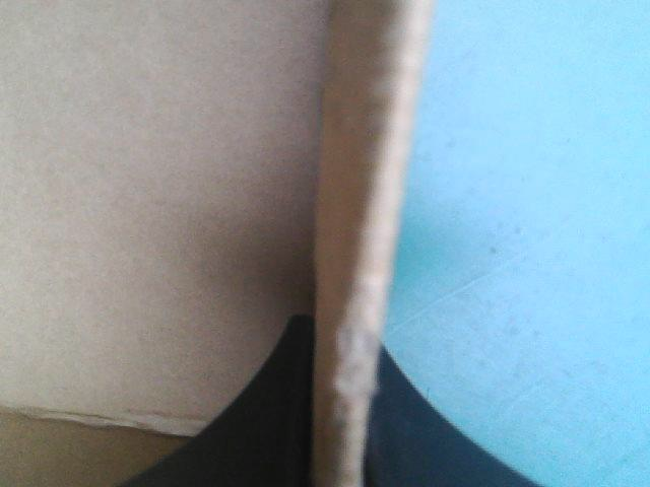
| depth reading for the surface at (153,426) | 17.1 cm |
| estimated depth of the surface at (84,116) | 15.1 cm |
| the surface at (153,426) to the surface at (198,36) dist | 12.8 cm |
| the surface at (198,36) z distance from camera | 14.9 cm |
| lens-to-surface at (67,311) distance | 16.3 cm |
